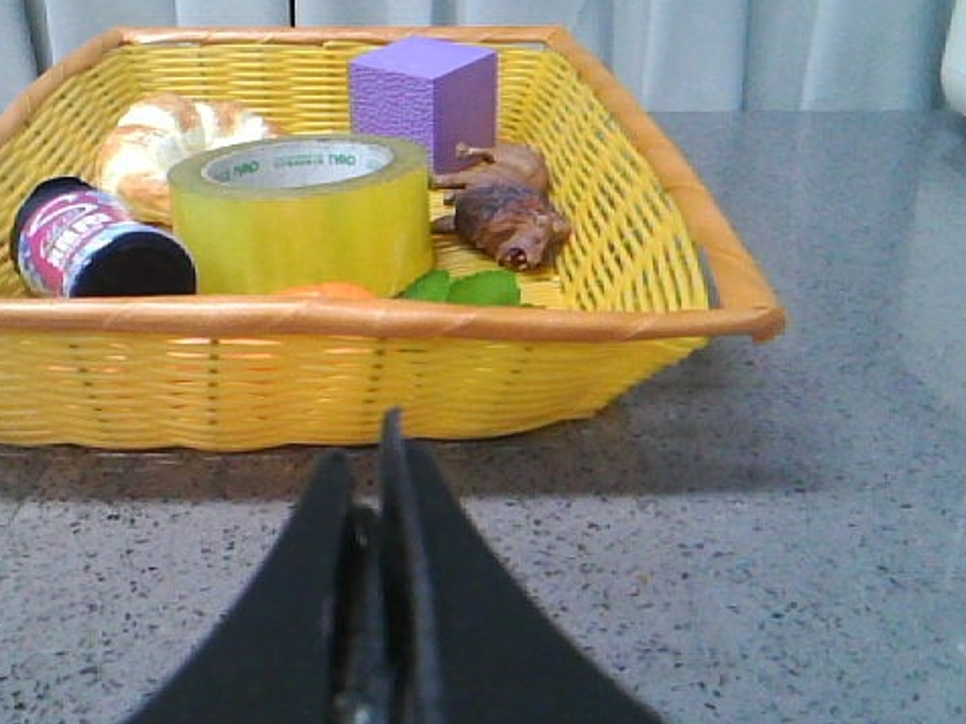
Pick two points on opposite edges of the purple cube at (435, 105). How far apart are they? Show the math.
Real size: about 8.1 cm
Edge pixels: (351, 103), (497, 107)
Apparent size = sqrt((497 - 351)^2 + (107 - 103)^2) = 146 px
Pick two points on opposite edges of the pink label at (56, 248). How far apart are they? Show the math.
Real size: about 4.4 cm
Edge pixels: (25, 278), (111, 197)
Apparent size = sqrt((111 - 25)^2 + (278 - 197)^2) = 118 px
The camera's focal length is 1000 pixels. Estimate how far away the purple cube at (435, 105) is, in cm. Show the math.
Distance = focal length * real size / apparent size = 1000 * 8.1 / 146 = 55.5 cm
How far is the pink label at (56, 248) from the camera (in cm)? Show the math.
Distance = focal length * real size / apparent size = 1000 * 4.4 / 118 = 37.3 cm
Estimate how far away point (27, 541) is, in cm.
28.0
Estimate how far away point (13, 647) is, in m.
0.242
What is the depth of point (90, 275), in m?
0.345
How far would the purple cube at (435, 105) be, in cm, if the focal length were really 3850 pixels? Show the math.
Distance = focal length * real size / apparent size = 3850 * 8.1 / 146 = 213.6 cm
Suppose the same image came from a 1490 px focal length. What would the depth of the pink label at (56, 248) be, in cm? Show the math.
Distance = focal length * real size / apparent size = 1490 * 4.4 / 118 = 55.6 cm
